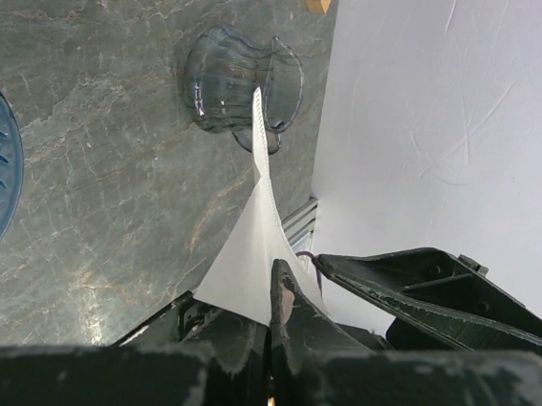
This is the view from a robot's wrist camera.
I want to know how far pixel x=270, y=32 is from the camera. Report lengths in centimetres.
51.4
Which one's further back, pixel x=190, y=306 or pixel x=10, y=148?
pixel x=190, y=306
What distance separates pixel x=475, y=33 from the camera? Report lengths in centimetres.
59.9
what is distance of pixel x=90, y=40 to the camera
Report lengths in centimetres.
31.2
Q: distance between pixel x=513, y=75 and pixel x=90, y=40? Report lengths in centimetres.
56.5
